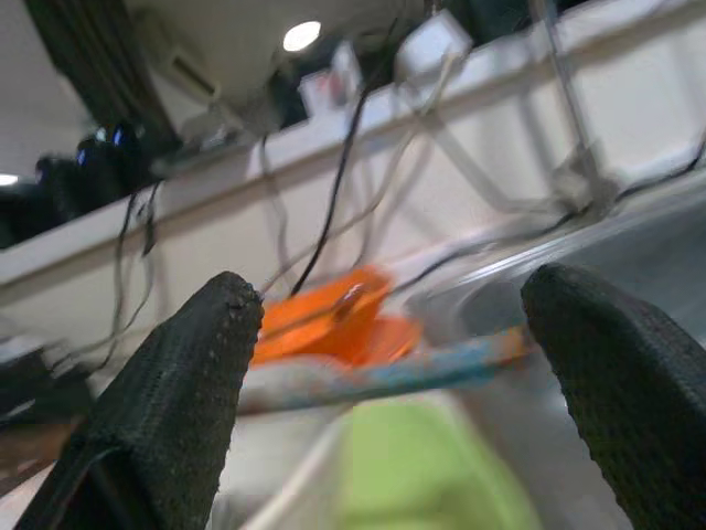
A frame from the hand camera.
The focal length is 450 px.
Please estimate how far point 624,332 lies from the orange dishes at 331,320.
A) 13.5 centimetres
B) 25.7 centimetres
B

Along the optical axis, what's the offset from the orange dishes at 331,320 to point 525,215?
A) 26.6 centimetres
B) 5.9 centimetres
C) 12.6 centimetres
A

Next: point 449,244 or point 624,332, which is closer to the camera?
A) point 624,332
B) point 449,244
A

Order point 576,192 and point 661,463 by distance to the camera: which is closest?
A) point 661,463
B) point 576,192
A

Is the separation between point 140,319 and the camera under 100 centimetres?
A) Yes
B) No
A

